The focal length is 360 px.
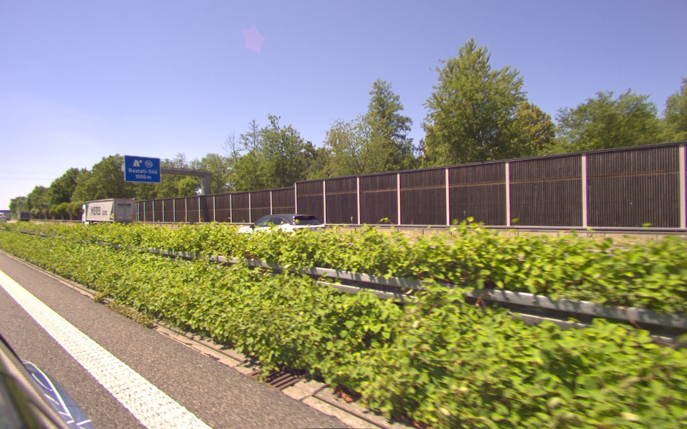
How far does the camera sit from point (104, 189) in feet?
258

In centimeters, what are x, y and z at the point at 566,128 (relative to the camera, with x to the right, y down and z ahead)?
(2268, -819, 3540)

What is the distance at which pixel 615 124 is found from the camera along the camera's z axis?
97.8 feet

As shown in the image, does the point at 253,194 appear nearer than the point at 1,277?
No

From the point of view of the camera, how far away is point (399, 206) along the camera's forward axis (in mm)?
27672

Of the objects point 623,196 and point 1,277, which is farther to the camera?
point 623,196

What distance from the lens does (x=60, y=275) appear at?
9.61m

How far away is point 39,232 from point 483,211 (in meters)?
25.2

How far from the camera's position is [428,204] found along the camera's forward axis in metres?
26.1

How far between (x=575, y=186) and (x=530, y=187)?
2.28 metres

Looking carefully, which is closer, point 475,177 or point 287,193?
point 475,177

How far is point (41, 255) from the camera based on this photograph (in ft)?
37.8

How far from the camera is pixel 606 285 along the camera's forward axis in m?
2.98

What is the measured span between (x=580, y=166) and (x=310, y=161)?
1716 inches

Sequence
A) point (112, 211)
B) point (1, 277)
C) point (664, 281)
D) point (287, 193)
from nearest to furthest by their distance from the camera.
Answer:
point (664, 281) → point (1, 277) → point (287, 193) → point (112, 211)

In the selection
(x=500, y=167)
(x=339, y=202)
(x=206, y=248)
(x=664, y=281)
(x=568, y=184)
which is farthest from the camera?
(x=339, y=202)

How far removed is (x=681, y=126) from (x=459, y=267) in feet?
132

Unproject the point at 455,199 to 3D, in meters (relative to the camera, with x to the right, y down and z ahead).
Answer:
(8.11, -0.94, 24.71)

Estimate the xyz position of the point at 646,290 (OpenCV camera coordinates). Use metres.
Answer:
(2.28, 0.56, 2.63)

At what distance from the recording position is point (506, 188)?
885 inches

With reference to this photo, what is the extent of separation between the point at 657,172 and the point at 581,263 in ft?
66.8

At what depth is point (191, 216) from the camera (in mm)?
50567

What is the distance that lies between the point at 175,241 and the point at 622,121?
37771 millimetres
